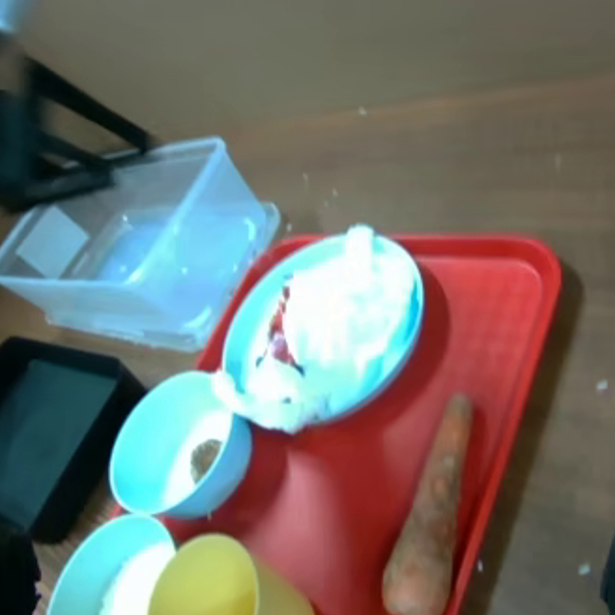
In terms of the image's left and right, which way does the carrot go to reach the red tray @ (313, 513)?
Left
Moving 300 mm along the pointing direction, do the gripper's fingertips overshoot the carrot?
Yep
Moving the gripper 200 mm ahead, are its fingertips left short of the red tray @ (313, 513)?
Yep
